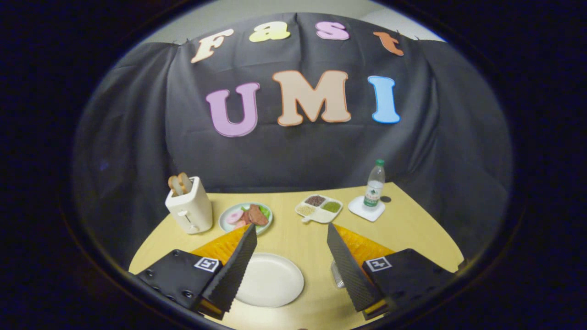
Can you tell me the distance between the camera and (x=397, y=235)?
377 millimetres

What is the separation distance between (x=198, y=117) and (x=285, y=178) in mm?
663

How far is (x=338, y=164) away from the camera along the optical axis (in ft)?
2.697

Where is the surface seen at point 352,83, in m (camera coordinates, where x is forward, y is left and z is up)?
(0.646, -0.302, 0.546)

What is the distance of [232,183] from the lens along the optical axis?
84.9cm

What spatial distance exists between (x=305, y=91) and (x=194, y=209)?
768 millimetres

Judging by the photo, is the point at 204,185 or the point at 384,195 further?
the point at 204,185

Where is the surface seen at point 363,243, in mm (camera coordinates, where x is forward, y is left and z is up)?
(96, -52, -65)

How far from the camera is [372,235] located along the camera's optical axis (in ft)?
1.328

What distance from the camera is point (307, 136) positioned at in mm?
763

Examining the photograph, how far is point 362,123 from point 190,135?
99.9cm

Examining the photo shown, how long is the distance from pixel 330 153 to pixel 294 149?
0.650 feet

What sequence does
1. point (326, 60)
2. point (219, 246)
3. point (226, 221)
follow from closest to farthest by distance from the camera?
point (219, 246), point (226, 221), point (326, 60)

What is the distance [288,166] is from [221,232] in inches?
20.34

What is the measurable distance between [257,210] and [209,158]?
1.659ft

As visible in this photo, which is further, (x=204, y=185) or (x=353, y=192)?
(x=204, y=185)

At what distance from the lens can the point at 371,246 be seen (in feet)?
0.292

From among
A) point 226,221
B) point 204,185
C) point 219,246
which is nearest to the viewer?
point 219,246

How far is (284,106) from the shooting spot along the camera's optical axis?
69.8cm

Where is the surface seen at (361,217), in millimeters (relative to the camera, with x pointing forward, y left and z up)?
(507, -243, -203)

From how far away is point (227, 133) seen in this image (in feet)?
2.408

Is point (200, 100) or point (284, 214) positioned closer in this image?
point (284, 214)

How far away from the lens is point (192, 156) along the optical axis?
763 mm
